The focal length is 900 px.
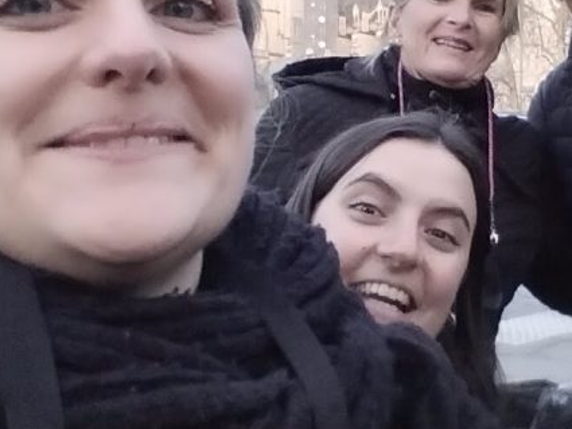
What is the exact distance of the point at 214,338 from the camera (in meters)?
1.01

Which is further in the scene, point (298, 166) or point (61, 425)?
point (298, 166)

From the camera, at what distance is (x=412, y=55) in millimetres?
2437

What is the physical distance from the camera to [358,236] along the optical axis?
5.87 feet

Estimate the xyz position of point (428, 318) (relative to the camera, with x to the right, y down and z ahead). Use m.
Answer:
(0.28, 0.20, 1.81)

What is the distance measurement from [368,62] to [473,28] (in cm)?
34

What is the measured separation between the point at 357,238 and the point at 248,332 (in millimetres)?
783

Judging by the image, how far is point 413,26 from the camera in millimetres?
2416

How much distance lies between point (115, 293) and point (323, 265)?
30cm

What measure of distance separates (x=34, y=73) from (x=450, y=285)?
1092 millimetres

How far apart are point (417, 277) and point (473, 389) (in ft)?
0.95

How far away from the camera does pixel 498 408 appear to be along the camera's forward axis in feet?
6.50

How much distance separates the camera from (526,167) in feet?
7.54

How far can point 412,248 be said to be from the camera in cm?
177

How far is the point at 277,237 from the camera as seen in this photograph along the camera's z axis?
121cm

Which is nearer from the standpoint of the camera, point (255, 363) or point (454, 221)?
point (255, 363)

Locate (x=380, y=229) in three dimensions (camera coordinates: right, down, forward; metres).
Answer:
(0.19, 0.03, 1.80)

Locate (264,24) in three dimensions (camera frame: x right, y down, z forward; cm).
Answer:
(-3, -28, 134)

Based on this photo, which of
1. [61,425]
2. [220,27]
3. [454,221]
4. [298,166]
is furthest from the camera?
[298,166]

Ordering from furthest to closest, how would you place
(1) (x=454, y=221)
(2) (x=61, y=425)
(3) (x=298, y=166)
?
(3) (x=298, y=166)
(1) (x=454, y=221)
(2) (x=61, y=425)

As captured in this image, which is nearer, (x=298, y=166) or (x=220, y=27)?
(x=220, y=27)

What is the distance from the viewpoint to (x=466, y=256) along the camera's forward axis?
1888 millimetres

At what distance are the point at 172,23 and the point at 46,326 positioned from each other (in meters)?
0.35
